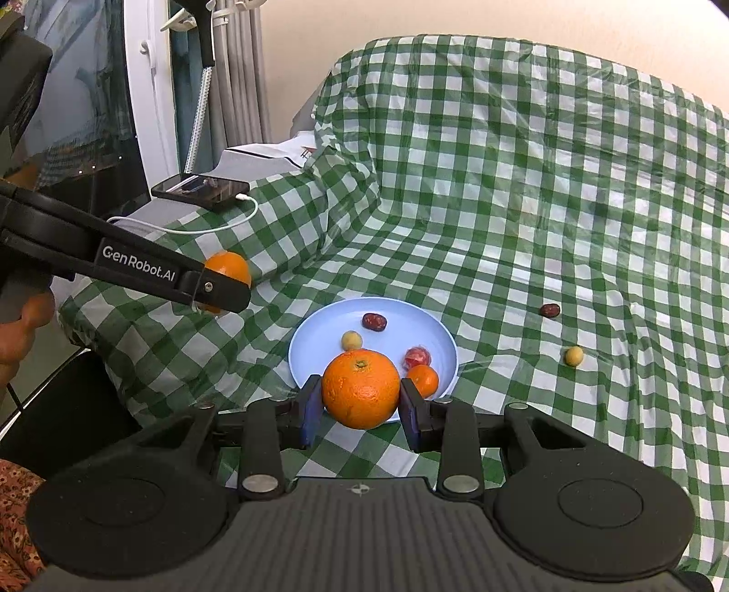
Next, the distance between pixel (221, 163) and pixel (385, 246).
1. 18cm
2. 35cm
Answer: 2
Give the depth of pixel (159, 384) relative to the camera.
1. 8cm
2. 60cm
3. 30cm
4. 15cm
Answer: 3
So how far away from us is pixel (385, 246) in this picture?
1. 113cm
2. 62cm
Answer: 2
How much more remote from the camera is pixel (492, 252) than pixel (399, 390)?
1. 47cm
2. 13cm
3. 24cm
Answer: 1
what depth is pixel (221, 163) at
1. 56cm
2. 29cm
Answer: 1
